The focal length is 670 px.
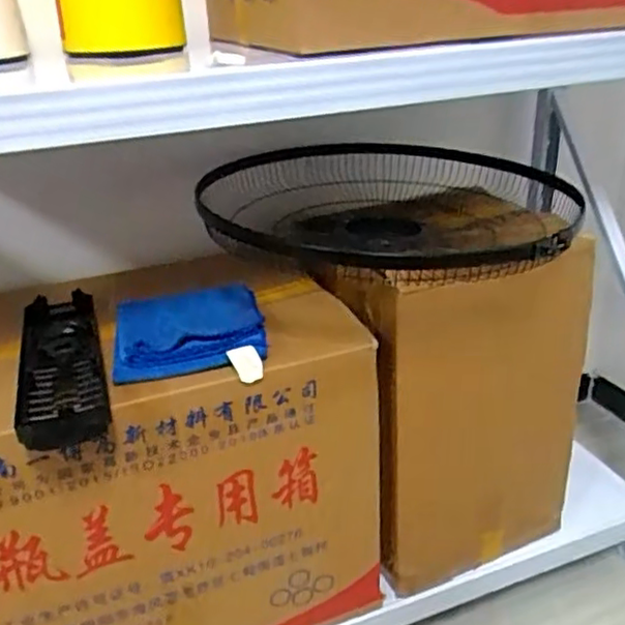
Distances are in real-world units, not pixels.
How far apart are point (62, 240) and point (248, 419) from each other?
49.6cm

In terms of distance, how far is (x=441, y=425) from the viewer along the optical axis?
954 millimetres

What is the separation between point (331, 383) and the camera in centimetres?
79.3

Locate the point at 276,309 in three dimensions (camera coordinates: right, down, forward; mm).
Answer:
(-49, -4, 906)

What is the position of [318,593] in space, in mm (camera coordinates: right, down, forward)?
(8, 390, 929)

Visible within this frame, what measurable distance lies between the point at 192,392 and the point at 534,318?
1.504 ft

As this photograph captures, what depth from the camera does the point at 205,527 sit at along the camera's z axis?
0.820 meters

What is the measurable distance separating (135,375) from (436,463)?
18.31 inches

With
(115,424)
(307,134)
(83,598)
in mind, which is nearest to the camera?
(115,424)

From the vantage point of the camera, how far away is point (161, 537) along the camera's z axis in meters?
0.800

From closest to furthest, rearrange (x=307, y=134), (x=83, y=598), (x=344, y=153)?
(x=83, y=598)
(x=307, y=134)
(x=344, y=153)

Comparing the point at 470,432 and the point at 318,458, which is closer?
the point at 318,458

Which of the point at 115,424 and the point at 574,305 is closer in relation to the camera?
the point at 115,424

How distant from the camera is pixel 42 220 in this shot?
104.4cm

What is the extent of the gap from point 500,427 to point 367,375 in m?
0.305

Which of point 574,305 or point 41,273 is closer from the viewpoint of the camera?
point 574,305

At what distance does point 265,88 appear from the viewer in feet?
2.067

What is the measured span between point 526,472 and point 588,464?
25.6 centimetres

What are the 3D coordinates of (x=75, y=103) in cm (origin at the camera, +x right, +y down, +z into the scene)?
(-20.6, -18.1, 57.3)

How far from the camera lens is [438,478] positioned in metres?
0.989

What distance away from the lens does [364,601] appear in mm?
982

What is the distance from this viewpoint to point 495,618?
116.6cm

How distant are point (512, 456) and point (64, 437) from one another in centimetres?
67.6
